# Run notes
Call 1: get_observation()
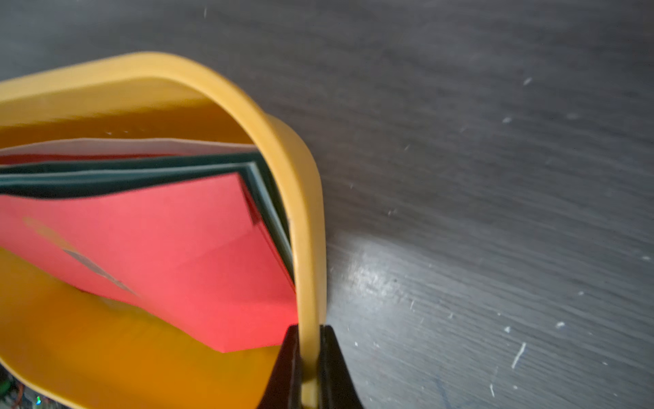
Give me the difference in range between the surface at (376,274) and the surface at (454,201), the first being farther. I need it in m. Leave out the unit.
0.022
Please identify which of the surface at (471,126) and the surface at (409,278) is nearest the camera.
surface at (471,126)
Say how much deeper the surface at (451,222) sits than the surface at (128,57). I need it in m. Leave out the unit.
0.055
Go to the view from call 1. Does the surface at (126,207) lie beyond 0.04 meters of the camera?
yes
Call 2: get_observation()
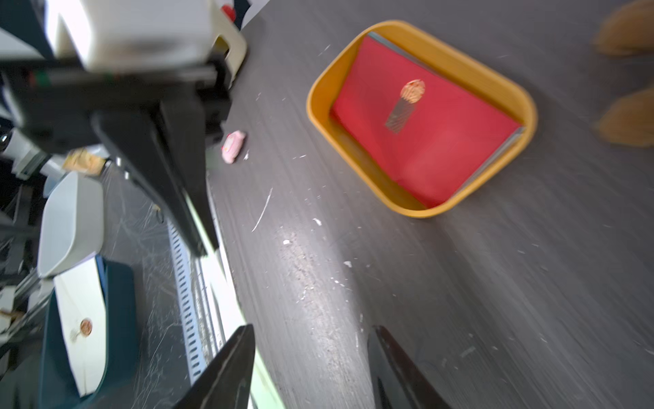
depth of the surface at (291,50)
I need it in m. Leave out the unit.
0.490
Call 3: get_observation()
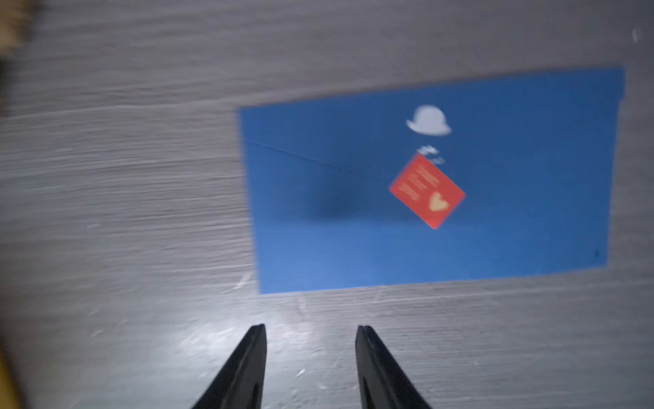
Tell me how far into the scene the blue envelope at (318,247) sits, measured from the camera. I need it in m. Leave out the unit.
0.145
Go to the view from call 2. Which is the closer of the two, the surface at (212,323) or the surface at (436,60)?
surface at (436,60)
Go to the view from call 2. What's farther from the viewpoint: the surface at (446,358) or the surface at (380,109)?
surface at (380,109)
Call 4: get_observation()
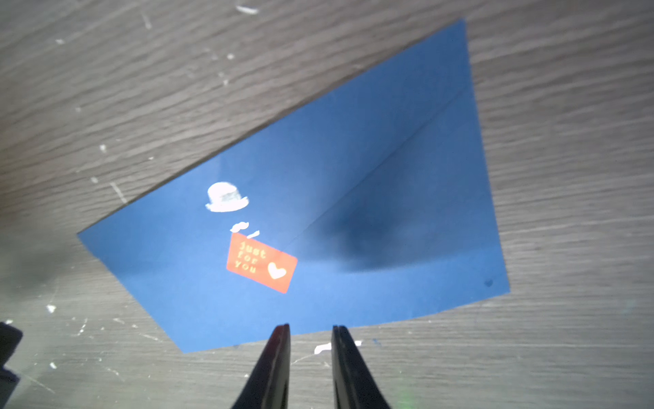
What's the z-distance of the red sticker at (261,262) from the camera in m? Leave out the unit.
0.127
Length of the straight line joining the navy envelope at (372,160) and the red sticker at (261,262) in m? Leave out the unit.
0.078
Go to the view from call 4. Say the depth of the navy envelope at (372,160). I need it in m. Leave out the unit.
0.092
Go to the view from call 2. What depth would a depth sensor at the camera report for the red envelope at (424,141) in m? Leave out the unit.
0.259
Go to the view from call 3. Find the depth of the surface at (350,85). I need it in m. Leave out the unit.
0.133
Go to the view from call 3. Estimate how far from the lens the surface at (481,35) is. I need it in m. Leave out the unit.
0.128
